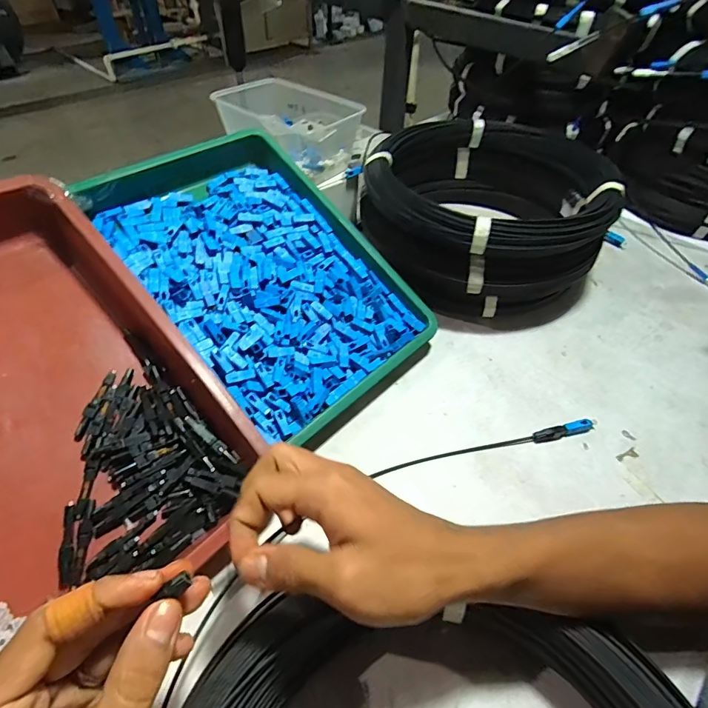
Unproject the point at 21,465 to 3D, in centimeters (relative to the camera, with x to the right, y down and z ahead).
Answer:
(-24.8, 8.3, 31.6)

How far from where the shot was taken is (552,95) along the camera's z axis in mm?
675

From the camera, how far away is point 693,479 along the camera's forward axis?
1.202 feet

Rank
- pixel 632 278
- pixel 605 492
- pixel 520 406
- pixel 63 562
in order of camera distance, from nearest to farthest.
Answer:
pixel 63 562 → pixel 605 492 → pixel 520 406 → pixel 632 278

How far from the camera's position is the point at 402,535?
0.21m

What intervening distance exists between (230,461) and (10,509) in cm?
15.3

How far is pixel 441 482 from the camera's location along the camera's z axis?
0.37 m

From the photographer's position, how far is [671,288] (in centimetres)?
54.5

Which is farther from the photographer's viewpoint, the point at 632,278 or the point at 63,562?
the point at 632,278

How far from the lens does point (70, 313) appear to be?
0.37m

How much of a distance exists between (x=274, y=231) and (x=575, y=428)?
36.2cm

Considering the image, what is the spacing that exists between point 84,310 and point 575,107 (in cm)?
76.3

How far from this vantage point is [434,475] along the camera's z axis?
14.58 inches

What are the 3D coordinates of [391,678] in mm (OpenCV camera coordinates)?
(24, 209, 273)

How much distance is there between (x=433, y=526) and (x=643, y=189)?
0.65 m

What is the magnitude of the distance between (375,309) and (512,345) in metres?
0.16

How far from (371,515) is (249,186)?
0.40 meters

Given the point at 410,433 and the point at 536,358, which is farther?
the point at 536,358

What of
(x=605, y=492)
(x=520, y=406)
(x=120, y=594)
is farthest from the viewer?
(x=520, y=406)

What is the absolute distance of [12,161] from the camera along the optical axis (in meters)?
2.11

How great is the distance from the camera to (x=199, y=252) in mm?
426

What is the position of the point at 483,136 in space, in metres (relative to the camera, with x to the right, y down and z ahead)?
(0.180, -0.300, 0.585)

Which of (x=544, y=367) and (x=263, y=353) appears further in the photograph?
(x=544, y=367)
